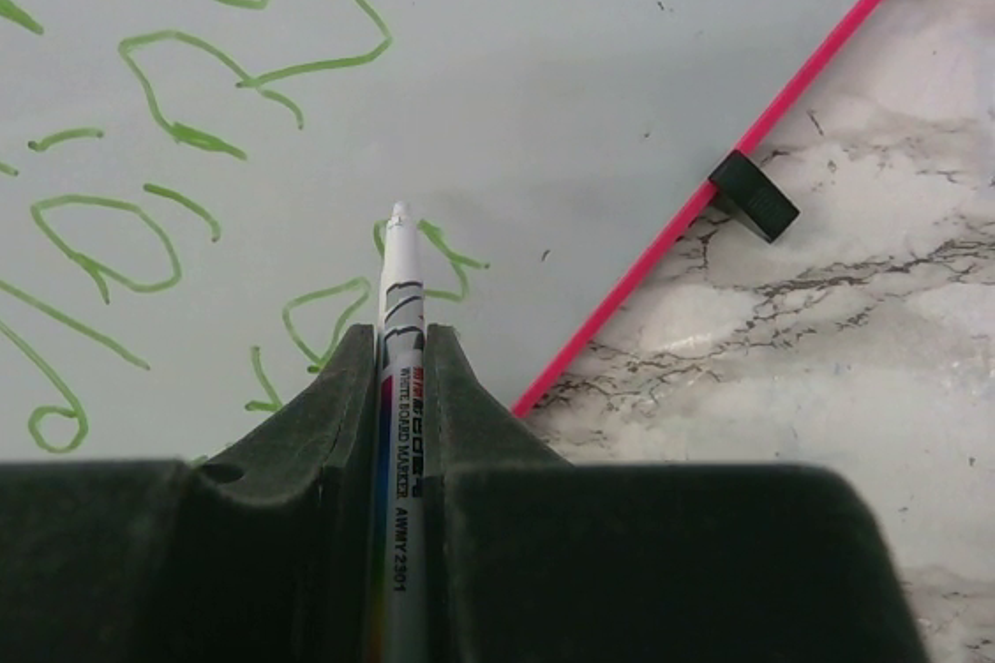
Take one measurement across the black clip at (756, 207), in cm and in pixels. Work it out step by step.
True size ≈ 3.1 cm
Opposite edges: (716, 167), (782, 233)
Size in pixels = sqrt((782 - 716)^2 + (233 - 167)^2) = 93 px
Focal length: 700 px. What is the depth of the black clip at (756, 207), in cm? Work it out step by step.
Distance from the camera = focal length * true size / size in pixels = 700 * 3.1 / 93 = 23.3 cm
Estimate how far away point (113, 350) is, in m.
0.220
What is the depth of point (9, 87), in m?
0.197
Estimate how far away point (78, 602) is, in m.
0.030
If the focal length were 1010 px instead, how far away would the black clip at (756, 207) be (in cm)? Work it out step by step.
Distance from the camera = focal length * true size / size in pixels = 1010 * 3.1 / 93 = 33.7 cm
